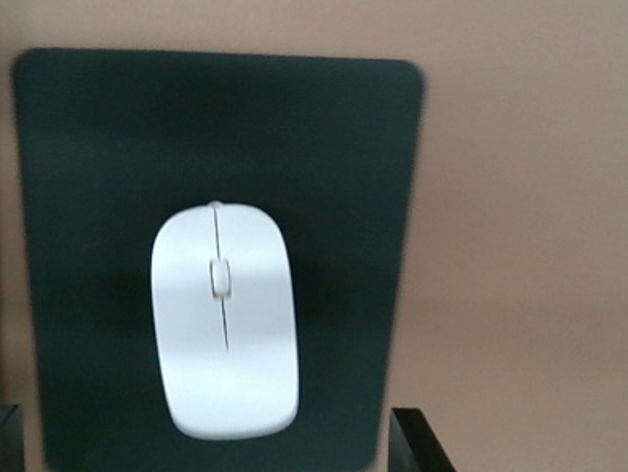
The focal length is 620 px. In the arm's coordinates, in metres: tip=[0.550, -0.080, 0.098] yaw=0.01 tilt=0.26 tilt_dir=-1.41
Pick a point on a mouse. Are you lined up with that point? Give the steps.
Mouse: pixel (222, 319)
Going straight down, the gripper lands at: (210, 273)
Gap right in the image ≈ 0.005 m
Gap up in the image ≈ -0.019 m
Image right, in the arm's axes = (cos(yaw), sin(yaw)) = (cos(0.01), sin(0.01)) = (1.000, 0.010)
Image up, in the arm's axes = (-sin(yaw), cos(yaw)) = (-0.010, 1.000)
Move = gap right · image right + gap up · image up = 0.005 · (1.000, 0.010) + (-0.019) · (-0.010, 1.000) = (0.005, -0.019) m
Target = tip + move = (0.550, -0.080) + (0.005, -0.019) = (0.555, -0.099) m
Distance to move = √(0.005² + (-0.019)²) = 0.01965 m
Lined up (within 0.02 m)? 0.01965 < 0.02, so yes
